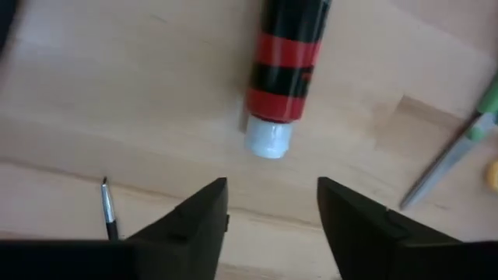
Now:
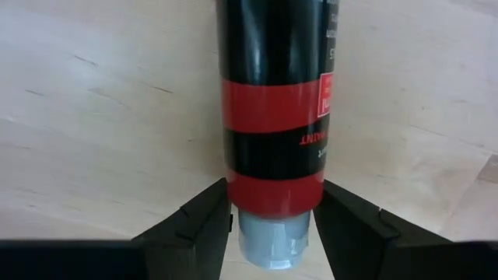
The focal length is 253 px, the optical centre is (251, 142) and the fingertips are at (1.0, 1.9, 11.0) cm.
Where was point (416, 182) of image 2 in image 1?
[361, 111]
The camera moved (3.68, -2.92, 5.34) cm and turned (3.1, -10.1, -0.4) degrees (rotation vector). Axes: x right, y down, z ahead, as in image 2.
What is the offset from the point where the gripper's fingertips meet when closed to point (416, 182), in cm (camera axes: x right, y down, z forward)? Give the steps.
In image 1: (361, 111)
Lens distortion: small
With the camera's turn undone = (361, 111) rotated by (-3.1, 10.1, 0.4) degrees = (418, 123)
Shift in y = 123 - 182 = -59 px
Pixels from centre = 123 - 142 = -19 px
Depth = (focal length · move down - pixels from centre · move ahead) / shift = (253 · (-2.92) - (-19) · 5.34) / (-59) = (-738.76 - (-101.46)) / (-59) = -637.3 / (-59) = 10.8 cm
Right of the camera = (x - centre x) · depth / focal length = (416 - 251) · 10.8 / 253 = 7.0 cm
Down from the camera = (y - centre y) · depth / focal length = (182 - 142) · 10.8 / 253 = 1.7 cm
Offset = (right, down, depth) - fingertips = (7.0, 1.7, 10.8) - (1.0, 1.9, 11.0) = (6.0, -0.2, -0.2) cm
Between the fingers? no
